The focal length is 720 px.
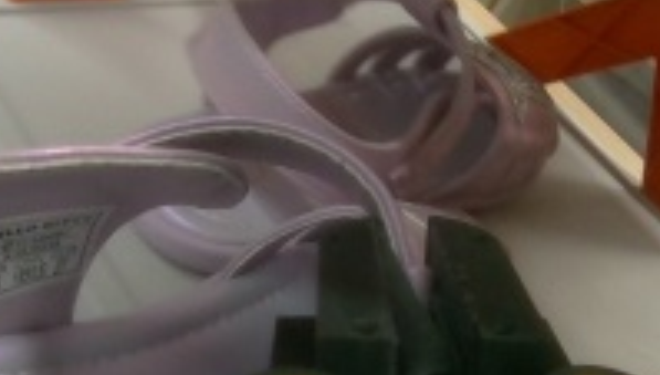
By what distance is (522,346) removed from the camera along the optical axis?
7.8 cm

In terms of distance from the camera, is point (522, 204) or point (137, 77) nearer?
point (137, 77)

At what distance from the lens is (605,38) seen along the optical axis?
1.073ft

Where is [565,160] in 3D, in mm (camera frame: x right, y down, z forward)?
(105, -11, 323)

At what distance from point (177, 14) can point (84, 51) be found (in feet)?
0.151

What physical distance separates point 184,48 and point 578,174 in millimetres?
179

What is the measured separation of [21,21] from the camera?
23.1cm

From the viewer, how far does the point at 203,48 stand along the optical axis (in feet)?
0.573

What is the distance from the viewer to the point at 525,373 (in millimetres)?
79

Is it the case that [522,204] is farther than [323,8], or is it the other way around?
[522,204]

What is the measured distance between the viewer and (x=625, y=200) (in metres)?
0.322

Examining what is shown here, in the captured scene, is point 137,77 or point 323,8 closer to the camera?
point 323,8

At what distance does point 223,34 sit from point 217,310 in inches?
2.59

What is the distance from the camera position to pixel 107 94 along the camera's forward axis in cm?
22.7

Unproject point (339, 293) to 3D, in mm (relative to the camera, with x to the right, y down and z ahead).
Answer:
(1, 13, 90)

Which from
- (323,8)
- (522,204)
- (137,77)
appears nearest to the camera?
(323,8)

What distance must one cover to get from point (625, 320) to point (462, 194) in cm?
8.2

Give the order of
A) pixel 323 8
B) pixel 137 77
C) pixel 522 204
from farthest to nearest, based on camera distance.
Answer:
pixel 522 204 > pixel 137 77 > pixel 323 8

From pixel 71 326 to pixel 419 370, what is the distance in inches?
4.12

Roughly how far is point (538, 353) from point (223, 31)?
118 millimetres

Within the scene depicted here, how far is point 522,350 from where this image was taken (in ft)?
0.257

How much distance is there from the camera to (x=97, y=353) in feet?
0.529

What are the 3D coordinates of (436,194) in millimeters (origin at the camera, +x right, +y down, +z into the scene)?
(34, 2, 231)
